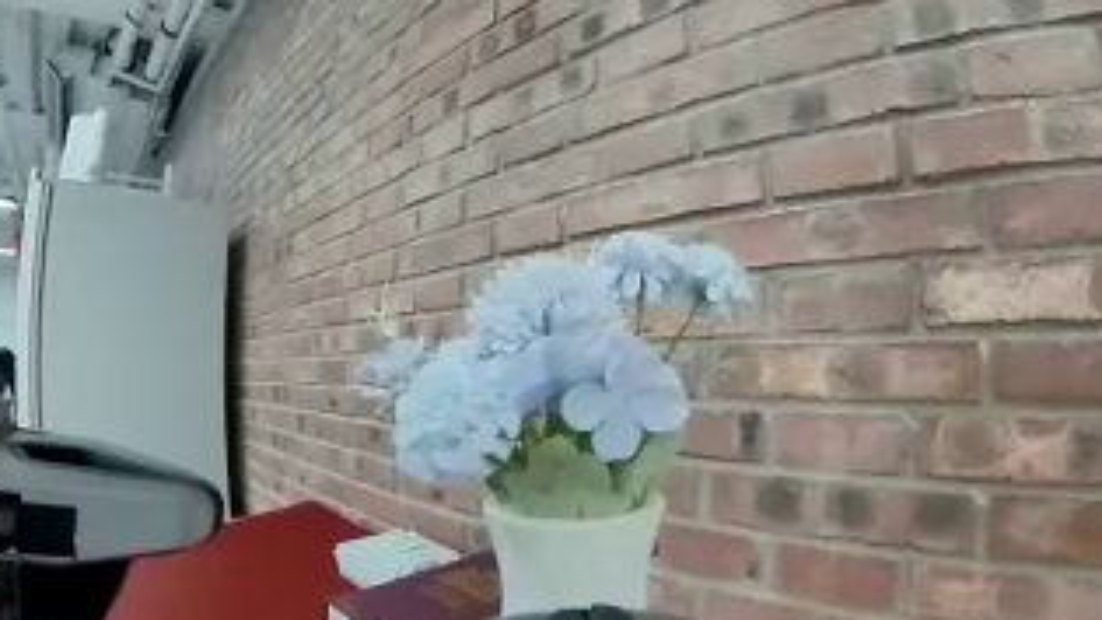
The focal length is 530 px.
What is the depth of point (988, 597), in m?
0.331
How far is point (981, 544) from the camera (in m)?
0.338
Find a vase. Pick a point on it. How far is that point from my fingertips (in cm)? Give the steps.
Where the fingertips would meet: at (558, 606), depth: about 10.7 cm
Vase: at (557, 565), depth: about 19.8 cm
Ahead = object depth - fingertip depth = 19.8 - 10.7 = 9.1 cm
Right of the fingertips: about -0.6 cm
Down from the fingertips: about 2.8 cm
Total distance = sqrt(ahead^2 + right^2 + down^2) = sqrt(9.1^2 + (-0.6)^2 + 2.8^2) = 9.5 cm
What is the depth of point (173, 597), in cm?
55.3
